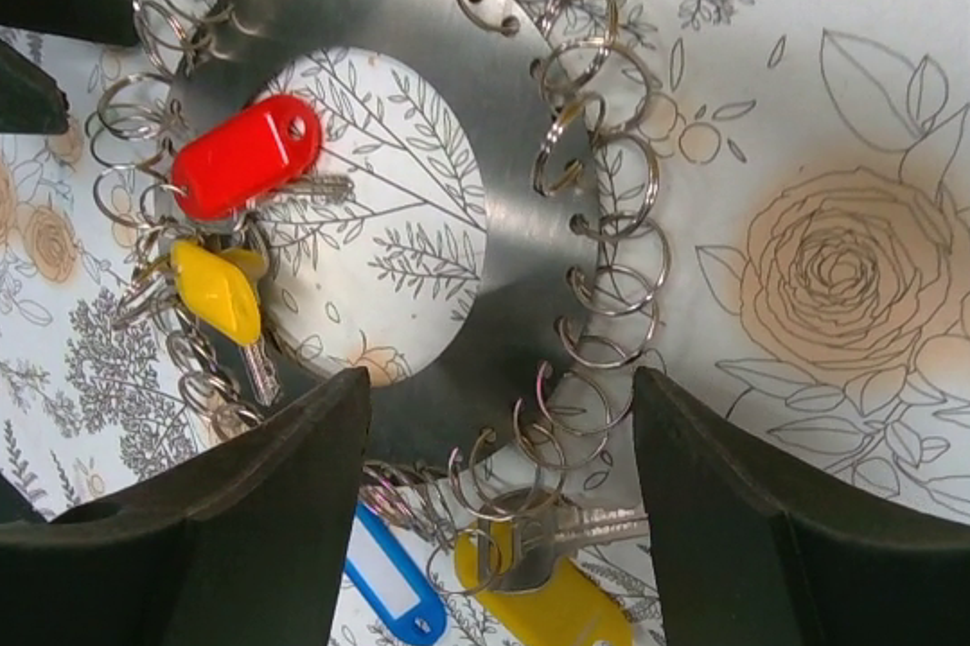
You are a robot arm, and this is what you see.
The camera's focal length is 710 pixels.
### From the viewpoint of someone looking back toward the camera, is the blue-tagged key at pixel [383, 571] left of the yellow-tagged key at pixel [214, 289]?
yes

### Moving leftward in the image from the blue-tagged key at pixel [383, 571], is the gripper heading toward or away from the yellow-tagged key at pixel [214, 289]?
toward

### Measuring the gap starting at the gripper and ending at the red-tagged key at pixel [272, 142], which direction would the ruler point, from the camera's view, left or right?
left

